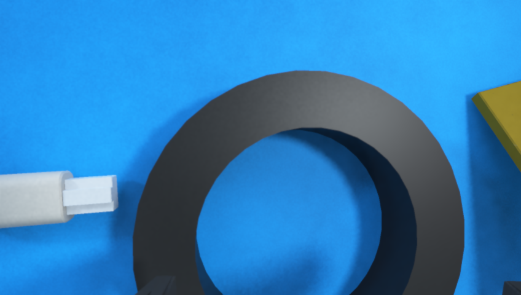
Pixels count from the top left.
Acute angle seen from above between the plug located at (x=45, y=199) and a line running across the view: 3°
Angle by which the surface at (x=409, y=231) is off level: 90°
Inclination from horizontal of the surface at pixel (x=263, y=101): 0°
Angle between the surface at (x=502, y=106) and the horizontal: 27°
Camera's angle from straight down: 10°
